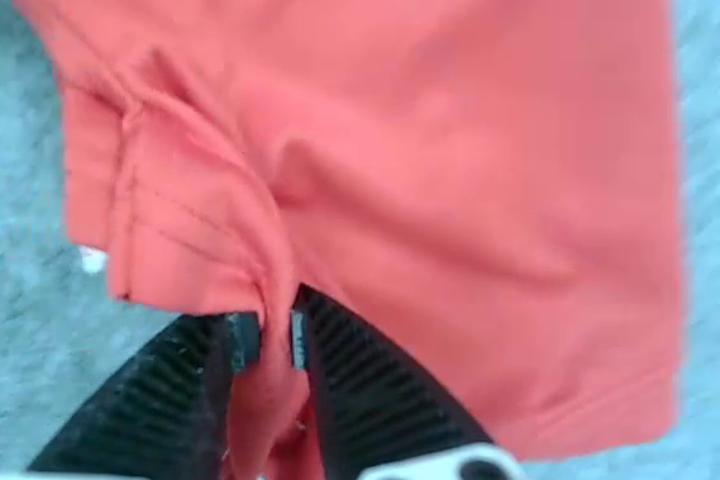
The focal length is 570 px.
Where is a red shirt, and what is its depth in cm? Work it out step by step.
Position in the image: (416, 134)
Edge pixels: (67, 222), (678, 222)
Span in the image = 678 − 67 = 611 px
Actual span ≈ 17.0 cm
Depth = focal length × actual span ÷ span in the image = 570 × 17.0 ÷ 611 = 15.9 cm
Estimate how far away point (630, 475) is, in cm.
23.6
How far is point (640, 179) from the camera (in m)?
0.165
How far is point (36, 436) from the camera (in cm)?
18.2
